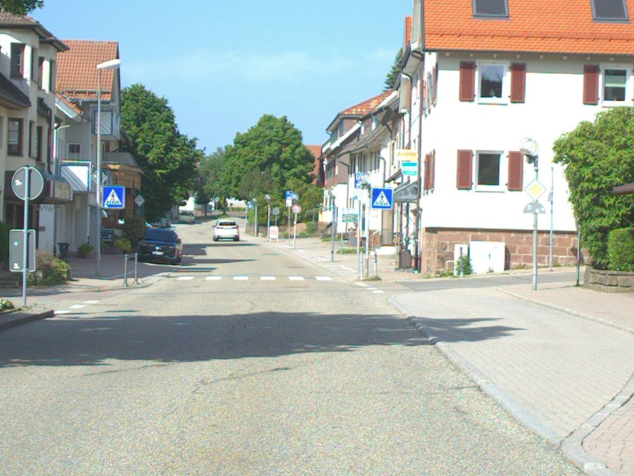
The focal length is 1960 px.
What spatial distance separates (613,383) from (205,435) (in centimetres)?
729

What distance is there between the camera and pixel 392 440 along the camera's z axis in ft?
49.8

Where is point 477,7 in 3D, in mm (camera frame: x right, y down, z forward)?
(5368, -7647, 65590)

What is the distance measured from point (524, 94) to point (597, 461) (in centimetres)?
5117

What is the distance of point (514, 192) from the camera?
6415 centimetres

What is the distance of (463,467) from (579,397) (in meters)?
6.48

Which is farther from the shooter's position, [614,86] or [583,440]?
[614,86]

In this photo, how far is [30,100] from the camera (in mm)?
66495

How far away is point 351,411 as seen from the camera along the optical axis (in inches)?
696

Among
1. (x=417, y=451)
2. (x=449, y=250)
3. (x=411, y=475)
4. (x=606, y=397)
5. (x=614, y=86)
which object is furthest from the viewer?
(x=449, y=250)

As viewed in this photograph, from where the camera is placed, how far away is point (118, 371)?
22999 millimetres

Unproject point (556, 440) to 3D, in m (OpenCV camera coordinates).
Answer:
(1.85, 1.55, 15.12)

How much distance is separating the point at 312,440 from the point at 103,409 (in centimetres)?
325

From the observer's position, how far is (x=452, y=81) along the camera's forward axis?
68339mm

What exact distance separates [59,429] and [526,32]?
164 ft

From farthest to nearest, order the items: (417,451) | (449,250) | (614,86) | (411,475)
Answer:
(449,250), (614,86), (417,451), (411,475)

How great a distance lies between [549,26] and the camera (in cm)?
6482

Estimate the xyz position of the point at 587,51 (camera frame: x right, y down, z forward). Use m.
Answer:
(8.79, -6.03, 63.77)

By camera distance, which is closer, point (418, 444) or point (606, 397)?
point (418, 444)

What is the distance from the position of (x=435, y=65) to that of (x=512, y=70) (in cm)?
1496

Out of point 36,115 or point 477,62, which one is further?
point 36,115

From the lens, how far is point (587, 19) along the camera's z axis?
65.1 metres

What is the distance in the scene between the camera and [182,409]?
58.6ft
